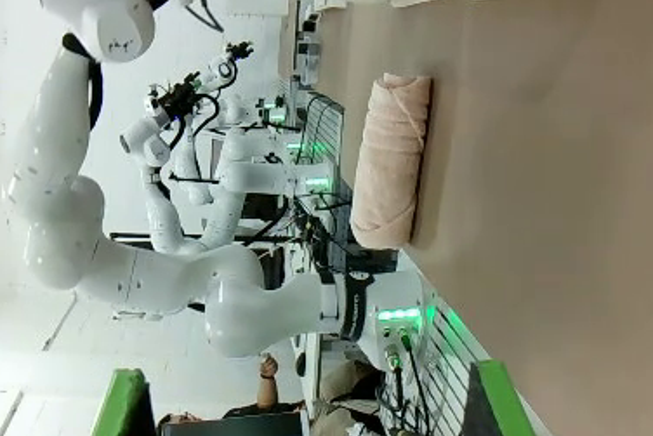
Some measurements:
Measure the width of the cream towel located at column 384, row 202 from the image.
~7.6 cm.
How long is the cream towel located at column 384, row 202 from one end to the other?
~20.8 cm.
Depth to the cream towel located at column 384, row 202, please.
~75.4 cm.
